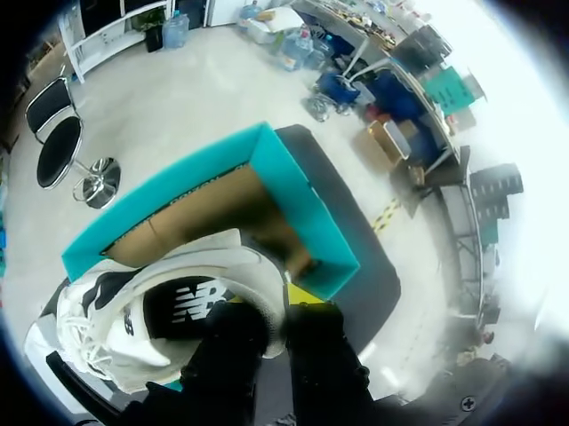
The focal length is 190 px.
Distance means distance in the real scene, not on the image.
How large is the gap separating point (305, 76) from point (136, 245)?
208.8 centimetres

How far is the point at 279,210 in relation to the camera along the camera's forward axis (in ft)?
1.374

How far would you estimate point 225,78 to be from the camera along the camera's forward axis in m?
1.298

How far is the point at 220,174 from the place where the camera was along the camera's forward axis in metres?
0.367

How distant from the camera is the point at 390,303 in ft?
1.663

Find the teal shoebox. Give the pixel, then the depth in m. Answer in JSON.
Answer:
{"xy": [306, 218], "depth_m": 0.346}

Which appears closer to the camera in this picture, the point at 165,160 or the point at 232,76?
the point at 165,160

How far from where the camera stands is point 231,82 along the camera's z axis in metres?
1.310

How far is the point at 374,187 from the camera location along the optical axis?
1587mm

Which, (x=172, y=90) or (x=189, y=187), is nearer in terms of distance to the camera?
(x=189, y=187)

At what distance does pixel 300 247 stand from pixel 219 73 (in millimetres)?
1724

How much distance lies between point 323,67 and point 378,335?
3.019m

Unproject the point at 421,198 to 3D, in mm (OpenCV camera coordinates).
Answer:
(1805, -211, 1861)

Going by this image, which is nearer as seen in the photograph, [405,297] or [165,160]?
[165,160]

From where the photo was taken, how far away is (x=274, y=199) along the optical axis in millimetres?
416

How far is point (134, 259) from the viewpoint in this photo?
0.961 ft

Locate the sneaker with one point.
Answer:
(160, 315)

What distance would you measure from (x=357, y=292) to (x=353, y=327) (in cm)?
11.4

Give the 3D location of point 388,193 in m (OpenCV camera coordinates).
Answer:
(1.103, -0.212, 1.643)
